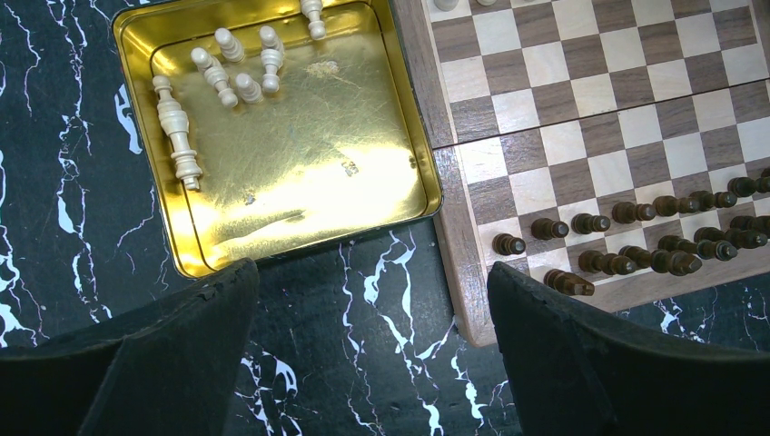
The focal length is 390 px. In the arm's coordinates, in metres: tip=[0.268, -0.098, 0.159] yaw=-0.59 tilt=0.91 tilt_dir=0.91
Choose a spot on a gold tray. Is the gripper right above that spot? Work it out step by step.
Gold tray: pixel (316, 163)
Where the gripper would land: (356, 252)
Gap right in the image ≈ -0.030 m
Gap up in the image ≈ 0.066 m
Image right, in the arm's axes = (cos(yaw), sin(yaw)) = (cos(-0.59), sin(-0.59)) = (0.831, -0.556)
Image up, in the arm's axes = (-sin(yaw), cos(yaw)) = (0.556, 0.831)
Move = gap right × image right + gap up × image up = -0.030 × (0.831, -0.556) + 0.066 × (0.556, 0.831) = (0.012, 0.072) m
Target = tip + move = (0.268, -0.098) + (0.012, 0.072) = (0.280, -0.026) m
Distance to move = √(0.012² + 0.072²) = 0.073 m
Lined up (within 0.02 m)? 0.073 ≥ 0.02, so no
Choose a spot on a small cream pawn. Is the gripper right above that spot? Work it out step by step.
Small cream pawn: pixel (231, 45)
Where the gripper would land: (356, 252)
Gap right in the image ≈ -0.087 m
Gap up in the image ≈ 0.140 m
Image right, in the arm's axes = (cos(yaw), sin(yaw)) = (cos(-0.59), sin(-0.59)) = (0.831, -0.556)
Image up, in the arm's axes = (-sin(yaw), cos(yaw)) = (0.556, 0.831)
Move = gap right × image right + gap up × image up = -0.087 × (0.831, -0.556) + 0.140 × (0.556, 0.831) = (0.006, 0.165) m
Target = tip + move = (0.268, -0.098) + (0.006, 0.165) = (0.274, 0.067) m
Distance to move = √(0.006² + 0.165²) = 0.165 m
Lined up (within 0.02 m)? 0.165 ≥ 0.02, so no
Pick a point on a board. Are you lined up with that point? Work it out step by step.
Board: pixel (607, 99)
Where the gripper would land: (356, 252)
Gap right in the image ≈ 0.182 m
Gap up in the image ≈ 0.112 m
Image right, in the arm's axes = (cos(yaw), sin(yaw)) = (cos(-0.59), sin(-0.59)) = (0.831, -0.556)
Image up, in the arm's axes = (-sin(yaw), cos(yaw)) = (0.556, 0.831)
Move = gap right × image right + gap up × image up = 0.182 × (0.831, -0.556) + 0.112 × (0.556, 0.831) = (0.214, -0.008) m
Target = tip + move = (0.268, -0.098) + (0.214, -0.008) = (0.482, -0.106) m
Distance to move = √(0.214² + (-0.008)²) = 0.214 m
Lined up (within 0.02 m)? 0.214 ≥ 0.02, so no
